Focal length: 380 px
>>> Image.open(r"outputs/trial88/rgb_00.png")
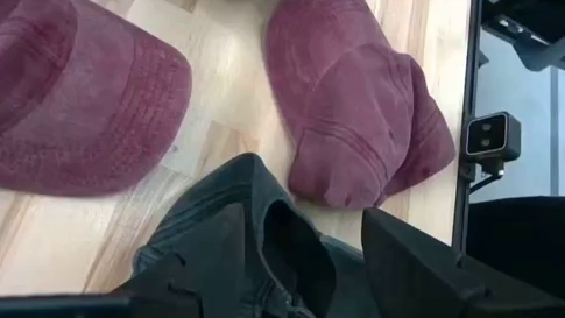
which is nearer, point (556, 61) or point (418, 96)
Point (418, 96).
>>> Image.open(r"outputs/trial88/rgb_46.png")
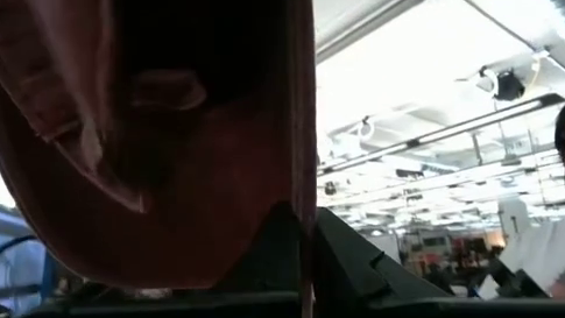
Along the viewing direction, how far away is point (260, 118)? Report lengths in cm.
14.8 cm.
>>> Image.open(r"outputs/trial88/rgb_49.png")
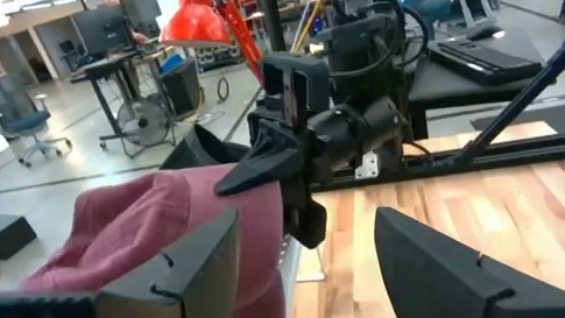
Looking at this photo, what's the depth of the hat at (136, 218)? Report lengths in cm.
28.7 cm.
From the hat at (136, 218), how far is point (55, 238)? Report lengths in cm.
273.7 cm.
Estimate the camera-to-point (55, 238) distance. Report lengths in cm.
255.1 cm.
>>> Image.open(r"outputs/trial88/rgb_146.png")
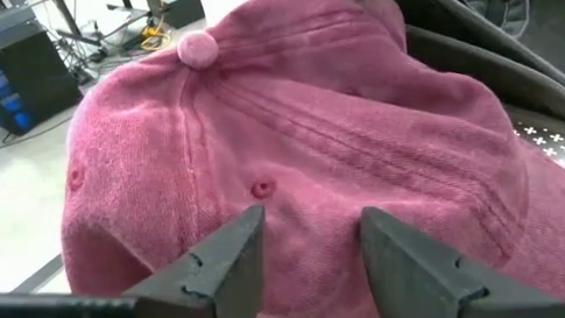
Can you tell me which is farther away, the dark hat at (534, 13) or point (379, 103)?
The dark hat at (534, 13).
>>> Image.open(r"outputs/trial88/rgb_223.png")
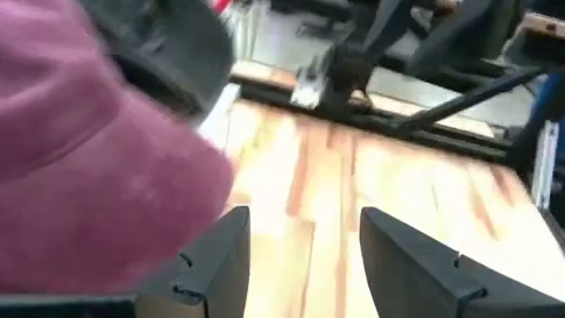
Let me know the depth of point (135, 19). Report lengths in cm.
36.3 cm.
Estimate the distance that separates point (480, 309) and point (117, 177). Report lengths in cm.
14.5 cm.
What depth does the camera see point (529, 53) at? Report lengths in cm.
25.7 cm.
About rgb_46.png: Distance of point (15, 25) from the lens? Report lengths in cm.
13.0 cm.
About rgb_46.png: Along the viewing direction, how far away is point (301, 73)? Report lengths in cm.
8.3 cm.
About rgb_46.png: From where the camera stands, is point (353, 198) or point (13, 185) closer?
Point (13, 185).
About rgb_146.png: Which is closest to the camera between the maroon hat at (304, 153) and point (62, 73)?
The maroon hat at (304, 153).
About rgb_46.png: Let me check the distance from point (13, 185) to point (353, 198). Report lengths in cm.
456.2 cm.
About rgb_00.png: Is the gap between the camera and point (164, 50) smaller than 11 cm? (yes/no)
No.
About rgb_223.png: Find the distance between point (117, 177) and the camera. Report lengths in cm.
16.0 cm.
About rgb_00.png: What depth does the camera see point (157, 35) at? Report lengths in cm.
29.0 cm.
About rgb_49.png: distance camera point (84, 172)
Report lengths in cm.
326.6 cm.
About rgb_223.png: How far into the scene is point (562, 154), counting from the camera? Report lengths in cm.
75.1 cm.
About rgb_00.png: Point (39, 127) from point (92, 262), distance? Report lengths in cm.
9.2 cm.
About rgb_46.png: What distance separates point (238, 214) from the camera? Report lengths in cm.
15.0 cm.
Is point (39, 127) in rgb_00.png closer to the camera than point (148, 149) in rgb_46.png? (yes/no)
No.
